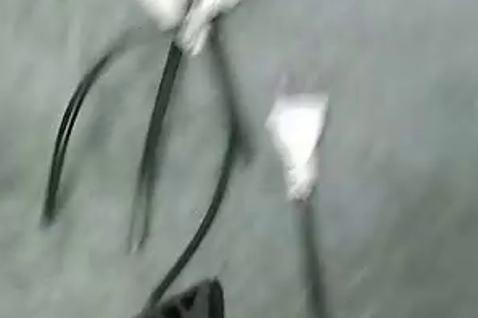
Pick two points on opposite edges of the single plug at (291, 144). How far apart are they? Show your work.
True span ≈ 4.3 cm
Opposite edges: (285, 184), (300, 93)
Span in pixels = √((300 − 285)² + (184 − 93)²) = 92 px
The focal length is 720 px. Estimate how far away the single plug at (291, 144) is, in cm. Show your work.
Depth = focal length × true span ÷ span in pixels = 720 × 4.3 ÷ 92 = 33.7 cm
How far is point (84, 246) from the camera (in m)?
0.29
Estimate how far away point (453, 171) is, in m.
0.33
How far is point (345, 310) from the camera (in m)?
0.30
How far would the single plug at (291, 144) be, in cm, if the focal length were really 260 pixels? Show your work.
Depth = focal length × true span ÷ span in pixels = 260 × 4.3 ÷ 92 = 12.2 cm
